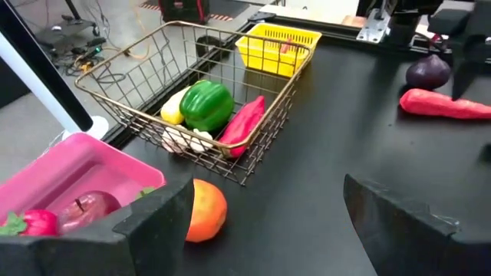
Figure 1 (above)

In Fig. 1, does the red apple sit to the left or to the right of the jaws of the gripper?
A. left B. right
A
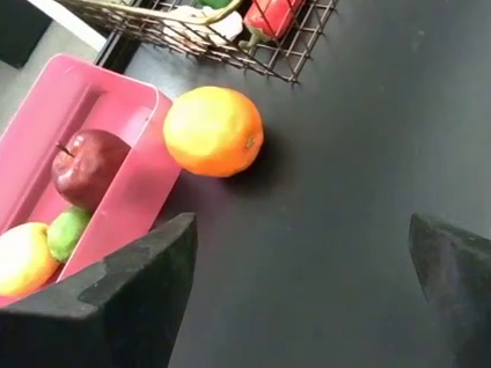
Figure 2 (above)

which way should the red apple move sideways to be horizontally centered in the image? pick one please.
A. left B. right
B
